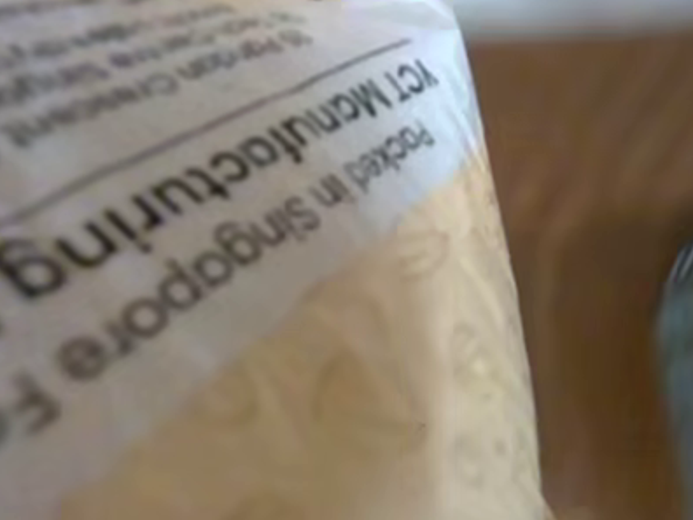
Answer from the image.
The point at (541, 440) to the point at (602, 172), how far in mm?
174
Check whether the distance from the camera to the point at (627, 230) exceeds 800mm.
no
How far from the camera would you say the point at (672, 223) is in mm?
342
What is the distance between the point at (681, 189) and the point at (672, 223), measured point to point in mm?
24
Which is at less depth: the point at (541, 440) or the point at (648, 69)?
point at (541, 440)
Of the point at (602, 172) and the point at (592, 459), is the latter farther from the camera?
no
Length of the straight line joining the point at (592, 459) and the point at (627, 230) in mm?
142
Depth of the point at (681, 189) from the viewer in mm?
347
